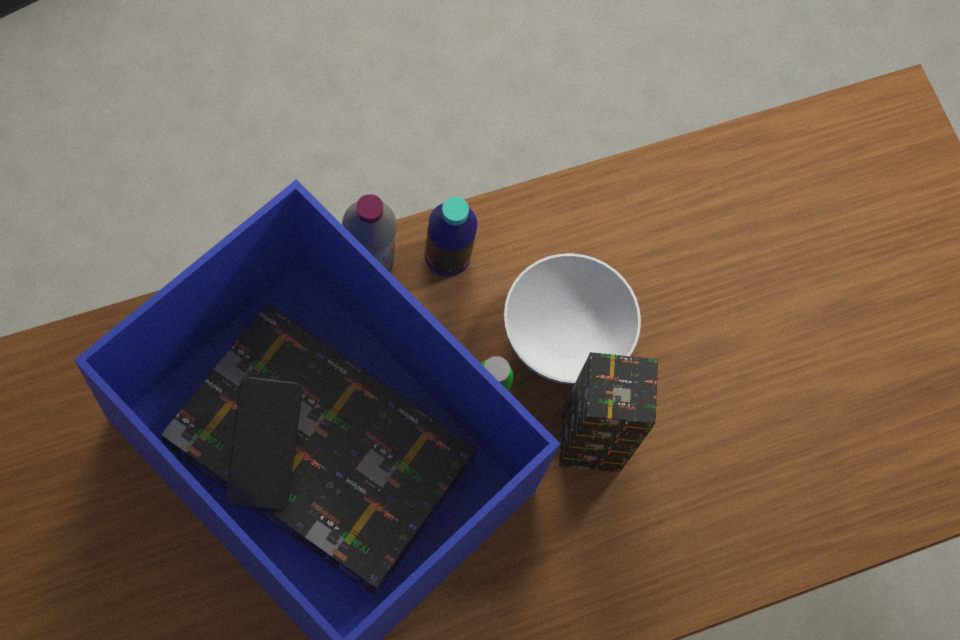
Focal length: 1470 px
| the phone seen at column 264, row 443 observed depth (m) | 1.60 |
| the point at column 706, row 0 vs the bowl seen at column 570, row 315 farther | point at column 706, row 0 |
| the box seen at column 342, row 449 z-depth (m) | 1.64 |
| lens-to-point at column 448, row 234 distance (m) | 1.69 |
